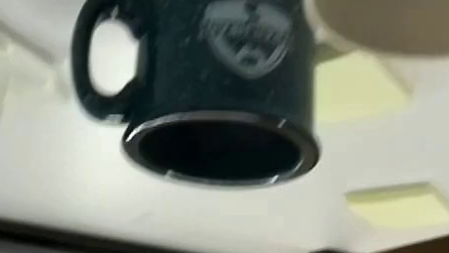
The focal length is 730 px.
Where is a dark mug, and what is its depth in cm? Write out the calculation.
Pixel: (215, 101)
Edge pixels: (72, 78), (312, 65)
Apparent span = √((312 - 72)² + (78 - 65)²) = 240 px
Real span ≈ 11.9 cm
Depth = focal length × real span / apparent span = 730 × 11.9 / 240 = 36.2 cm
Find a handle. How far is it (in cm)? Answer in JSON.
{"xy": [113, 5], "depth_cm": 37.6}
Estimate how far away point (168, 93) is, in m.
0.341
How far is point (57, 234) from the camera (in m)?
0.946
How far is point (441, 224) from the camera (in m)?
0.738
